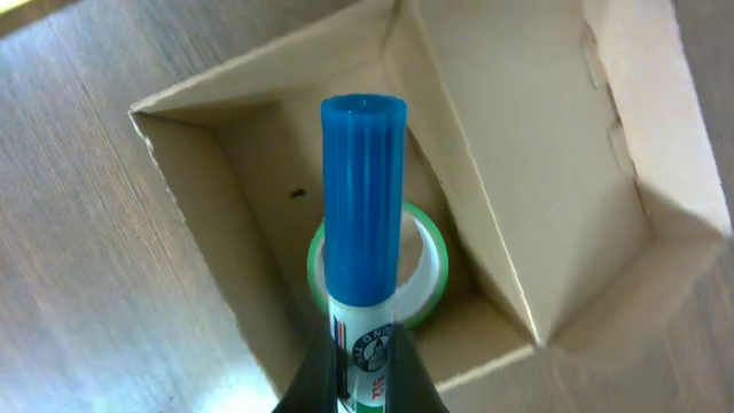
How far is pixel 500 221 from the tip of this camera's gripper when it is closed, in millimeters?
120

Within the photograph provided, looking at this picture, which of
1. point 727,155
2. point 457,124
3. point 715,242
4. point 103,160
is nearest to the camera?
point 457,124

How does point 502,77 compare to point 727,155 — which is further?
point 727,155

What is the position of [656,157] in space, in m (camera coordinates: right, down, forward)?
(0.182, -0.029, 0.229)

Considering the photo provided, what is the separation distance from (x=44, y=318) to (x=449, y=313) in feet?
1.001

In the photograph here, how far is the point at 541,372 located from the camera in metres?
0.306

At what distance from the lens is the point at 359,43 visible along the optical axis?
208mm

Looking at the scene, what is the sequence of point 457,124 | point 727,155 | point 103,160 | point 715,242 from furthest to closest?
1. point 727,155
2. point 103,160
3. point 715,242
4. point 457,124

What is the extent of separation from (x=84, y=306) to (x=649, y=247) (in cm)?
40.8

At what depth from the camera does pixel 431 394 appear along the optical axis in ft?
0.200

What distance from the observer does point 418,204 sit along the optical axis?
282 millimetres

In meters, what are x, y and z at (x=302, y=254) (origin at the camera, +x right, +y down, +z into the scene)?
(-0.046, 0.037, 0.282)

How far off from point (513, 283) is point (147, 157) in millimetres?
258

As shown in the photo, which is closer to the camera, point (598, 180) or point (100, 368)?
point (598, 180)

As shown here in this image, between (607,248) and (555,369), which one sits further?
(555,369)

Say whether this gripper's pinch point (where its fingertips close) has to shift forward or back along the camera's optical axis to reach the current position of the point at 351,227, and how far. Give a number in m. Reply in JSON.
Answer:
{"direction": "back", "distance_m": 0.022}

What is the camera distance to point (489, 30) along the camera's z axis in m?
0.186

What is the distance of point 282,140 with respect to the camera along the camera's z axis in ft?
0.890

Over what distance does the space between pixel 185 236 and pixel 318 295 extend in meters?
0.109

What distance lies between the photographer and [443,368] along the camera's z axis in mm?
210

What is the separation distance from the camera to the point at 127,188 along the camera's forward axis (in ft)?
0.887

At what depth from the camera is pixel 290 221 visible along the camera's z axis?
27.9 centimetres

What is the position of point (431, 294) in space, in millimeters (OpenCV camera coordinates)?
(47, 62, 258)

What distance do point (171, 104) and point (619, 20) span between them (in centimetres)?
25.1

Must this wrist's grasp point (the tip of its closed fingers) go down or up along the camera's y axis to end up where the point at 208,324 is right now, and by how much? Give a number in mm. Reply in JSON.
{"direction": "down", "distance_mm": 57}

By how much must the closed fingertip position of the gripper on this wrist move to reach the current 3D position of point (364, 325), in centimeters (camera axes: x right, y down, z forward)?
(0.0, -0.9, -1.4)

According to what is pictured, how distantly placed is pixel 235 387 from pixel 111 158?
0.197m
